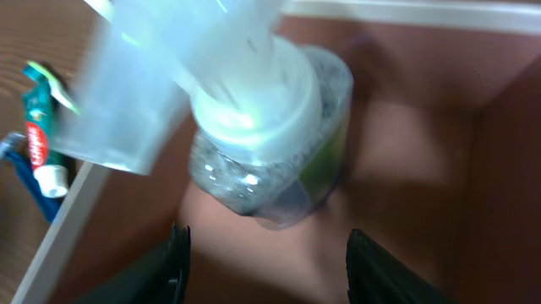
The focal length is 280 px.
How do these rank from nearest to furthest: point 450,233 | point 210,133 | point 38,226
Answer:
point 210,133 < point 450,233 < point 38,226

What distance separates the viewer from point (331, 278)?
172mm

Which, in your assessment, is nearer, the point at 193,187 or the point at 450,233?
the point at 450,233

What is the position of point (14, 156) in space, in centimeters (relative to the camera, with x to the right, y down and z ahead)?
(-25.0, 0.6, 26.8)

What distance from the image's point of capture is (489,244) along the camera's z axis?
5.07 inches

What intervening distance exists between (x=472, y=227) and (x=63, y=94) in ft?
1.192

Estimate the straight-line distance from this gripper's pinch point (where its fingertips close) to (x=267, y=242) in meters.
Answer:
0.099

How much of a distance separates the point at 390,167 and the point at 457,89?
6.2 centimetres

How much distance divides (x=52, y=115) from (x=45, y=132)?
26 mm

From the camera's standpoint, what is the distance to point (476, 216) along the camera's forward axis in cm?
14.8

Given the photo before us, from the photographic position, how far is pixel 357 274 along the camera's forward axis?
0.084 meters

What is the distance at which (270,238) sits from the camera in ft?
0.623

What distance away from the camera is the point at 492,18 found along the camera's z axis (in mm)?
115

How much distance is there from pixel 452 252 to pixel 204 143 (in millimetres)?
158

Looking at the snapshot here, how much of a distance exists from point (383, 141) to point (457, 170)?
4.9 cm

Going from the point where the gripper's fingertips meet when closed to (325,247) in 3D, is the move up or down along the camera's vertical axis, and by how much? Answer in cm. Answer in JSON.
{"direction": "down", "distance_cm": 2.9}

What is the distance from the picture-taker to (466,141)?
0.179 m

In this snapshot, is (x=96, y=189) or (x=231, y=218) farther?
(x=231, y=218)

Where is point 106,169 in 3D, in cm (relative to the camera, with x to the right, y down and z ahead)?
(-8.5, 1.0, 14.5)

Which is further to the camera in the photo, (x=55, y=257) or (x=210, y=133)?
(x=55, y=257)

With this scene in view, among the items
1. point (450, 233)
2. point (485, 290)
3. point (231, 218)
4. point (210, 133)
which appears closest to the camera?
point (210, 133)

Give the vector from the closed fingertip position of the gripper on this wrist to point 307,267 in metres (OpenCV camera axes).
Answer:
(0.026, 0.041, 0.083)

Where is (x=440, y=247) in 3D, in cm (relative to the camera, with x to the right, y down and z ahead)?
(10.4, 5.8, 16.3)

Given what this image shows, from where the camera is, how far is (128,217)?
16.4cm

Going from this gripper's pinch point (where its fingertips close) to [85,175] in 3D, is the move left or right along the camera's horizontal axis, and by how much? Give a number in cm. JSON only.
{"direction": "left", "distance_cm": 9.2}

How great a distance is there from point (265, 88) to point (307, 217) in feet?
0.428

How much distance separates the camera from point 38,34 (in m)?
0.344
